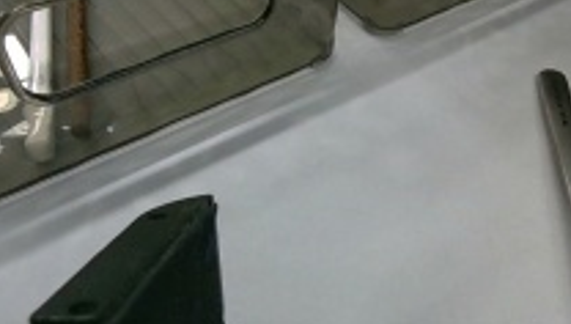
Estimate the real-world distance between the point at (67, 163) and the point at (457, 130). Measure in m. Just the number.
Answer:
0.137
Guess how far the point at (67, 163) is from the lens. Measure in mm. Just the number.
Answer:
207
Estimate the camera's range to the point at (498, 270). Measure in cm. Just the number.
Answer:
18.4
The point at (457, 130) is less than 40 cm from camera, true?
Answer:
yes
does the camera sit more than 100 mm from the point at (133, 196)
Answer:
yes
